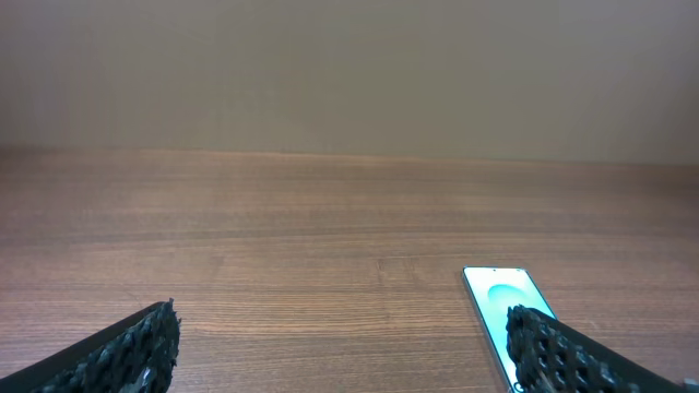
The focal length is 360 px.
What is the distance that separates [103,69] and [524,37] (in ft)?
2.16

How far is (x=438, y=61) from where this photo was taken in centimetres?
56.8

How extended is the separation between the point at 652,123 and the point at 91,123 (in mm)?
997

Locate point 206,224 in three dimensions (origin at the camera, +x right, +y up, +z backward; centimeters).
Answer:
(-17.3, -3.3, -42.6)

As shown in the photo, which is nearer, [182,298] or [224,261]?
[182,298]

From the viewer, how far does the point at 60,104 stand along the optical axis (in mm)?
558

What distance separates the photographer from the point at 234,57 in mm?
541

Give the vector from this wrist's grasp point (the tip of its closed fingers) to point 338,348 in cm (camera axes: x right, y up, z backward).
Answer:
(-0.9, -9.0, -19.3)

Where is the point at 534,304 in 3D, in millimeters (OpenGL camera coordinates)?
(177, -102, -337)

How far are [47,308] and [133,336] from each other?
32.1 cm

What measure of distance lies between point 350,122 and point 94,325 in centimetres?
44.9

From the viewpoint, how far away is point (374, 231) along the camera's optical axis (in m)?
0.43

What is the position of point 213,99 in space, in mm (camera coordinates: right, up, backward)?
(-222, 158, -572)

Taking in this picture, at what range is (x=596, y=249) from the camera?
43.3cm

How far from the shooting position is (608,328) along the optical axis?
1.067 feet

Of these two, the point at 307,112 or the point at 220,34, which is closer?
the point at 220,34

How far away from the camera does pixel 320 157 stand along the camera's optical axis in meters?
0.62

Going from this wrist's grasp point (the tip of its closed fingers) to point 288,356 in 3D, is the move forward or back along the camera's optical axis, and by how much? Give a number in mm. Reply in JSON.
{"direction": "forward", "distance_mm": 184}

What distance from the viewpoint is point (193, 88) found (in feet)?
1.84

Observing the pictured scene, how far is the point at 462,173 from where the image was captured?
601 mm

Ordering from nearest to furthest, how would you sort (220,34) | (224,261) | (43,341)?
(43,341)
(224,261)
(220,34)

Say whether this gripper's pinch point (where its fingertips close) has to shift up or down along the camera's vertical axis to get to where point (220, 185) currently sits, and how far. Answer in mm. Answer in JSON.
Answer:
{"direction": "up", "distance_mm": 52}

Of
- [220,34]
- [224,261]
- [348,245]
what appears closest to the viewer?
[224,261]

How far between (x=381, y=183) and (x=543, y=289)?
0.26 metres

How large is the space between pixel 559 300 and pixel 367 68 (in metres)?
0.42

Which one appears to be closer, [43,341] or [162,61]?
[43,341]

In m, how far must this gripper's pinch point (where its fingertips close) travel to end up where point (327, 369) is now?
0.20
